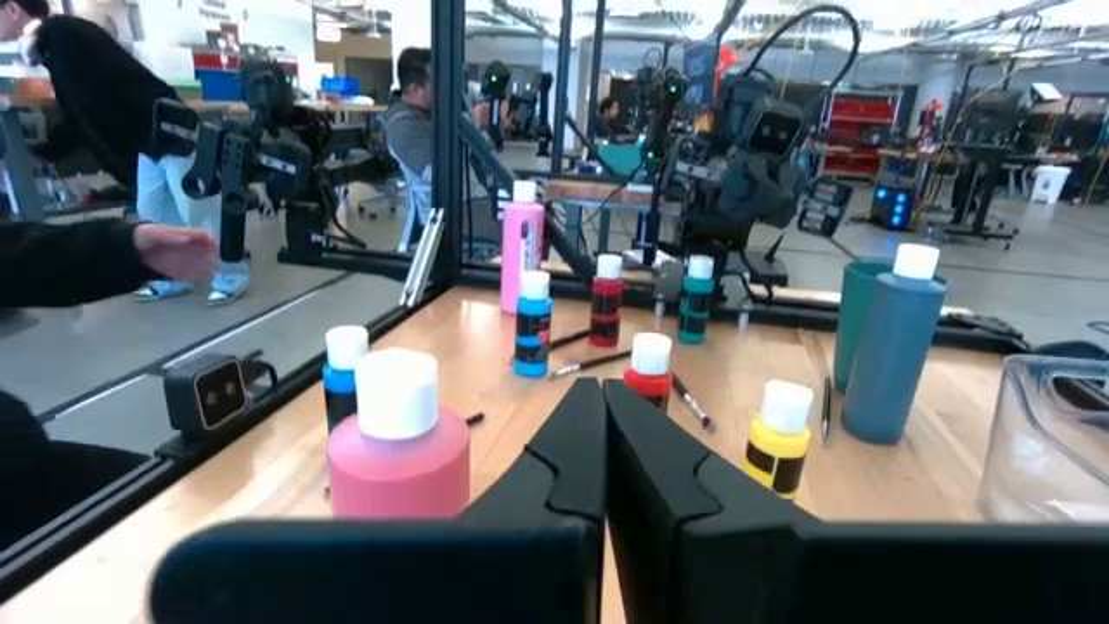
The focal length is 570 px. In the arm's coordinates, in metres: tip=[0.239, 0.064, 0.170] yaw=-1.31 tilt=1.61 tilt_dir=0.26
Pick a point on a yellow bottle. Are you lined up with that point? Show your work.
Yellow bottle: at (780, 439)
Spot straight below the gripper: below the image
Gap right in the image ~ 0.129 m
Gap up in the image ~ 0.188 m
Image right, in the arm's axes = (cos(yaw), sin(yaw)) = (cos(-1.31), sin(-1.31)) = (0.258, -0.966)
Image up, in the arm's axes = (-sin(yaw), cos(yaw)) = (0.966, 0.258)
Move = gap right * image right + gap up * image up = 0.129 * (0.258, -0.966) + 0.188 * (0.966, 0.258) = (0.215, -0.076) m
New position = tip + move = (0.239, 0.064) + (0.215, -0.076) = (0.454, -0.012) m
Distance to move = sqrt(0.215**2 + (-0.076)**2) = 0.228 m
Lined up (within 0.02 m)? 0.228 >= 0.02, so no
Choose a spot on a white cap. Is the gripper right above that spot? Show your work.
White cap: at (394, 371)
Spot straight below the gripper: below the image
Gap right in the image ~ -0.061 m
Gap up in the image ~ 0.073 m
Image right, in the arm's axes = (cos(yaw), sin(yaw)) = (cos(-1.31), sin(-1.31)) = (0.258, -0.966)
Image up, in the arm's axes = (-sin(yaw), cos(yaw)) = (0.966, 0.258)
Move = gap right * image right + gap up * image up = -0.061 * (0.258, -0.966) + 0.073 * (0.966, 0.258) = (0.055, 0.078) m
New position = tip + move = (0.239, 0.064) + (0.055, 0.078) = (0.294, 0.142) m
Distance to move = sqrt(0.055**2 + 0.078**2) = 0.095 m
Lined up (within 0.02 m)? 0.095 >= 0.02, so no
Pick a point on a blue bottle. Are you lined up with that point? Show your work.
Blue bottle: at (907, 300)
Spot straight below the gripper: below the image
Gap right in the image ~ 0.264 m
Gap up in the image ~ 0.307 m
Image right, in the arm's axes = (cos(yaw), sin(yaw)) = (cos(-1.31), sin(-1.31)) = (0.258, -0.966)
Image up, in the arm's axes = (-sin(yaw), cos(yaw)) = (0.966, 0.258)
Move = gap right * image right + gap up * image up = 0.264 * (0.258, -0.966) + 0.307 * (0.966, 0.258) = (0.365, -0.176) m
New position = tip + move = (0.239, 0.064) + (0.365, -0.176) = (0.604, -0.112) m
Distance to move = sqrt(0.365**2 + (-0.176)**2) = 0.405 m
Lined up (within 0.02 m)? 0.405 >= 0.02, so no
